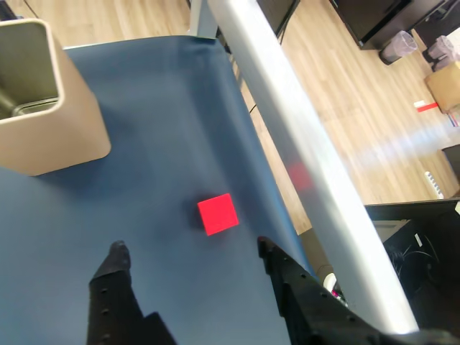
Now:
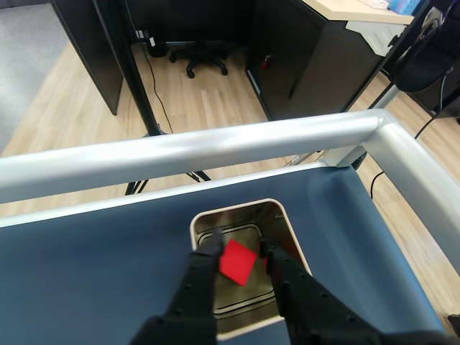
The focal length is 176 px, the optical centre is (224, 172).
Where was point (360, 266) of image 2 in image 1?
[209, 137]
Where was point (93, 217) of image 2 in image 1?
out of view
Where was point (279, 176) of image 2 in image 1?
[127, 44]
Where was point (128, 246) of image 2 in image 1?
out of view
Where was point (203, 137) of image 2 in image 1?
out of view
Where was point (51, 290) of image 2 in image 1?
out of view
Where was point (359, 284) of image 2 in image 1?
[205, 153]
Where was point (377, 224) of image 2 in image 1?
[234, 100]
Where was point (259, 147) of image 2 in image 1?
out of view
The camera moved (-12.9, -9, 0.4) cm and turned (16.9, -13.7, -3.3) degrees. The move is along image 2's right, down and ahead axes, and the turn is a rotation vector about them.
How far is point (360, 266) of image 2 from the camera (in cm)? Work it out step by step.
In image 1: (209, 137)
Lens distortion: small
With the camera's turn undone = (209, 137) rotated by (-16.9, 13.7, 3.3) degrees = (252, 190)
Shift in x = 252 − 360 = -108 px
Pixels from centre = 252 − 224 = 28 px
Depth = (focal length × move right − pixels from centre × move ahead) ÷ shift = (176 × (-12.9) − 28 × 0.4) ÷ (-108) = (-2270.4 − 11.2) ÷ (-108) = -2281.6 ÷ (-108) = 21.1 cm
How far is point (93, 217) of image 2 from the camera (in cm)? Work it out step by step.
In image 1: out of view, so can't triangulate
Depth by eye ≈ 22.3 cm
